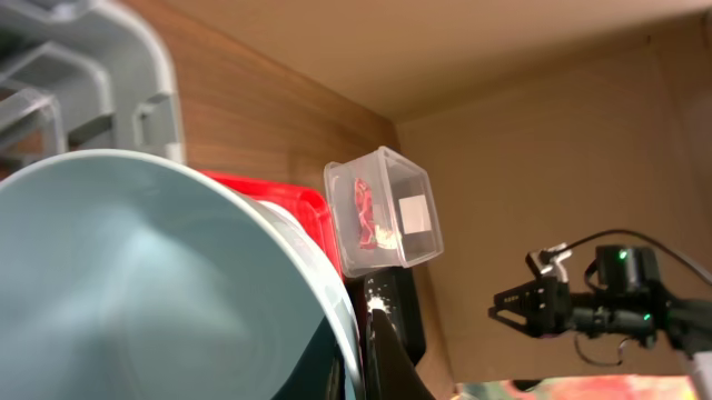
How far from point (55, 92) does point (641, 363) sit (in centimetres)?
117.2

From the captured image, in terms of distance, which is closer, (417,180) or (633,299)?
(633,299)

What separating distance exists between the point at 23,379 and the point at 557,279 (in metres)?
0.564

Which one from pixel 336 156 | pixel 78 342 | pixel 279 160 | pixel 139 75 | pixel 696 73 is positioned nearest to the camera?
pixel 78 342

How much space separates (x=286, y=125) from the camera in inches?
19.74

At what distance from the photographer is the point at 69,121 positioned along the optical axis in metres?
0.215

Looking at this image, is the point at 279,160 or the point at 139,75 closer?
the point at 139,75

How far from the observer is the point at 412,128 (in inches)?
41.26

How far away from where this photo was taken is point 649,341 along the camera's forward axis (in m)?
0.491

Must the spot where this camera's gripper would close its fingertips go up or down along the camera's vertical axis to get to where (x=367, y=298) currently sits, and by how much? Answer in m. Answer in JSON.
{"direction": "down", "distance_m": 0.129}

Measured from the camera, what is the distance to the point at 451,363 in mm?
1037

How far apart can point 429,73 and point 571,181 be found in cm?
46.9

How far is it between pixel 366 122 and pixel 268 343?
0.738 m

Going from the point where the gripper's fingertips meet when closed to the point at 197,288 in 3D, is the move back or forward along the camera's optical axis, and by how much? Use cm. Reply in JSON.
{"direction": "forward", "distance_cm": 2.4}

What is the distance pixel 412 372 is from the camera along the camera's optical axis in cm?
6.2

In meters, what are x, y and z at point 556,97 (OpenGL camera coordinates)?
(0.496, 0.258, -0.887)

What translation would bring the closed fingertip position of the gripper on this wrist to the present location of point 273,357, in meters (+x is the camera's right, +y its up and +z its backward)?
(-0.027, -0.019, -0.025)

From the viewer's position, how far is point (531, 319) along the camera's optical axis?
0.514 meters

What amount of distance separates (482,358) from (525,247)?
1.127ft

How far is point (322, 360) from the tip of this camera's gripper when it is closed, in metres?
0.030

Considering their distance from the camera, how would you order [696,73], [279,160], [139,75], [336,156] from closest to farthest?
[139,75], [279,160], [336,156], [696,73]

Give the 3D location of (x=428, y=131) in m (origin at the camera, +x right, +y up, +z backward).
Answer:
(0.206, 0.199, -1.029)

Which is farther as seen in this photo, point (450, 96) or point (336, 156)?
point (450, 96)

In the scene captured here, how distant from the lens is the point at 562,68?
2.858 feet

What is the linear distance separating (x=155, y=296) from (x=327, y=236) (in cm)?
40.1

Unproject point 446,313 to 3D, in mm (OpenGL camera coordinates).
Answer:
(262, -328, -1048)

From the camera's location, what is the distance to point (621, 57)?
0.823 metres
